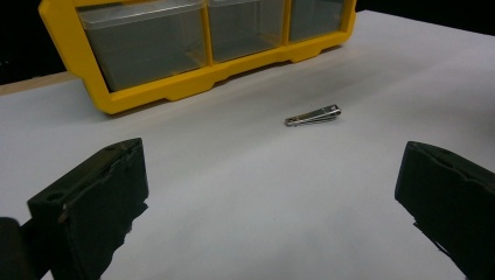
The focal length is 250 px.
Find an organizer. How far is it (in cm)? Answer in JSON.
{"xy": [150, 50], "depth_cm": 26.4}
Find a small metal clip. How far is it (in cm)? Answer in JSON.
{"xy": [325, 113], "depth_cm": 25.9}
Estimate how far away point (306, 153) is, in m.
0.228
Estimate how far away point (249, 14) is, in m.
0.305
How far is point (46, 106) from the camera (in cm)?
29.4
